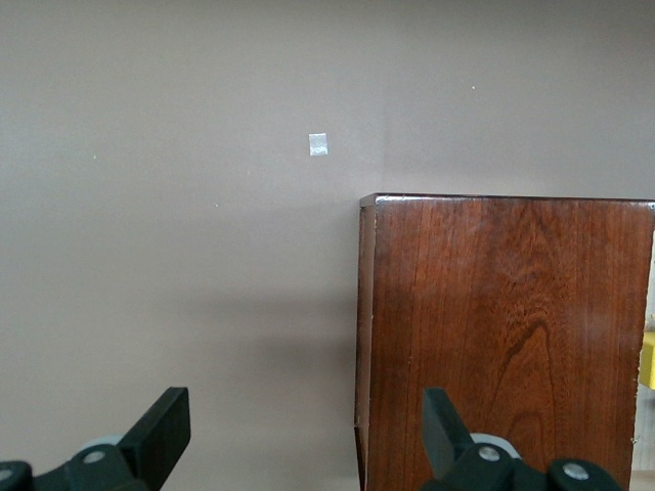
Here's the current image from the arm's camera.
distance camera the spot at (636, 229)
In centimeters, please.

35.9 cm from the camera.

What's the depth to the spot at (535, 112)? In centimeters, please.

The spot at (535, 112) sits about 55.2 cm away.

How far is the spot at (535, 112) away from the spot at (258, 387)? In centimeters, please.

approx 56.1 cm

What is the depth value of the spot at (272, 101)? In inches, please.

It's roughly 21.6 in from the lens.

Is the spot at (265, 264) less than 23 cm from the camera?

no

